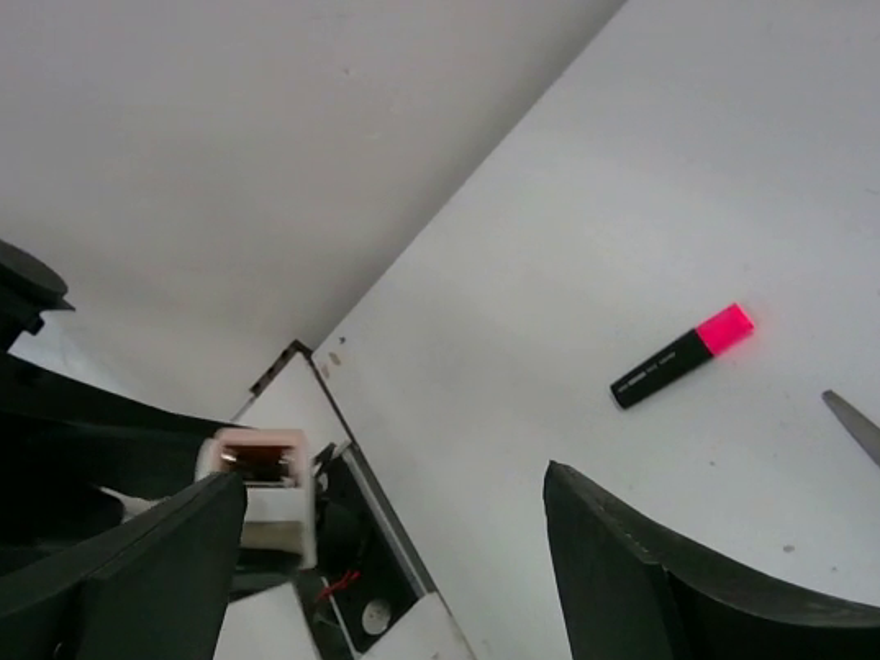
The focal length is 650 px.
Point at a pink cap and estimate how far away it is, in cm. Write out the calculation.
Pixel: (731, 326)
Opposite edges: (705, 342), (746, 315)
Size in the image = sqrt((746 - 705)^2 + (342 - 315)^2) = 49 px
Physical size ≈ 3.1 cm
Distance = focal length * physical size / size in the image = 650 * 3.1 / 49 = 41.1 cm
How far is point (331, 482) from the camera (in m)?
0.66
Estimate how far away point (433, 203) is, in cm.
79.0
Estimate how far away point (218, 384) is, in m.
0.82
